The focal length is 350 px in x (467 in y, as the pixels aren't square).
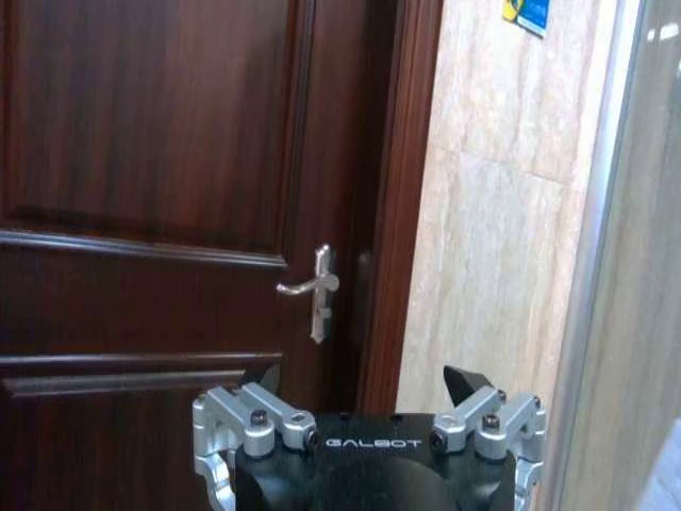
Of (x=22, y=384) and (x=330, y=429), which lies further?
(x=22, y=384)

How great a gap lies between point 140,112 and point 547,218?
0.84 meters

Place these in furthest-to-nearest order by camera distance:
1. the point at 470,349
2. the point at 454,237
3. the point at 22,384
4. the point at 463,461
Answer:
1. the point at 470,349
2. the point at 454,237
3. the point at 22,384
4. the point at 463,461

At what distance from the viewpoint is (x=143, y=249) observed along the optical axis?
55.5 cm

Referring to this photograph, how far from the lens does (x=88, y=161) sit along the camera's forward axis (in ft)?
1.68

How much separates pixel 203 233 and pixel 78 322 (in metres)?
0.21

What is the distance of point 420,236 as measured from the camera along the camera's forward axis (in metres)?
0.66

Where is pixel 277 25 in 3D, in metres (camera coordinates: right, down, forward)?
(-0.122, -0.308, 0.599)

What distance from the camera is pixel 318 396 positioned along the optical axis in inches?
28.25

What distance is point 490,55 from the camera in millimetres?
673

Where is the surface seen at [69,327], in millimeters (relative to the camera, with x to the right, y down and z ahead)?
(-429, 78, 526)

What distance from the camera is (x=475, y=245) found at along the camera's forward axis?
28.13 inches

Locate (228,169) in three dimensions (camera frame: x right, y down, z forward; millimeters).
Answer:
(-206, -117, 595)

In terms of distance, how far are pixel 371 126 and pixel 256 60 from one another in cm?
22.0

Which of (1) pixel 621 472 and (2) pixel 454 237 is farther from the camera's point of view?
(1) pixel 621 472

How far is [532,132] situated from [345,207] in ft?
1.41

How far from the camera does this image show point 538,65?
28.78 inches

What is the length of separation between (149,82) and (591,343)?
3.381ft

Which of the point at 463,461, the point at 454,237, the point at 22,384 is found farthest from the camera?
the point at 454,237

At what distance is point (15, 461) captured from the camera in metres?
0.52

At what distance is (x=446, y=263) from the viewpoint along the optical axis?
0.69 m

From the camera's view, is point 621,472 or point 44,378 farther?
point 621,472

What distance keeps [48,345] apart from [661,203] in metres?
1.21
